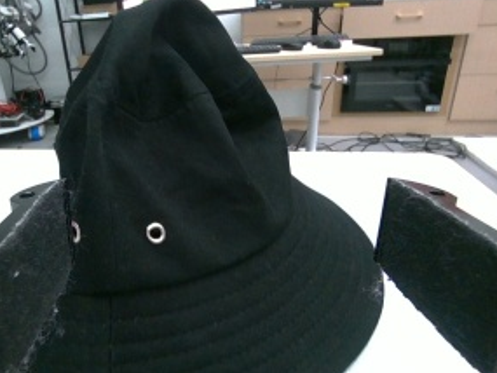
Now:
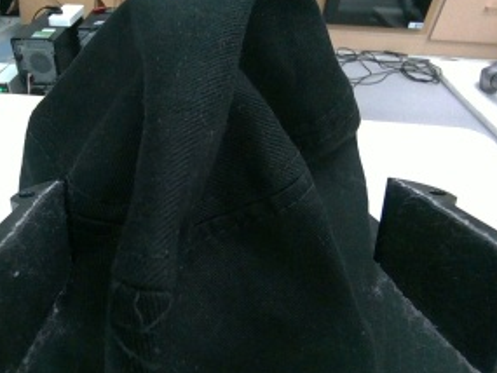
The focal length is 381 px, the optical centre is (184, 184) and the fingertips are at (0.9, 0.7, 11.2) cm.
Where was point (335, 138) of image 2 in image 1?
[241, 92]
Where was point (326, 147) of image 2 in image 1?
[235, 96]
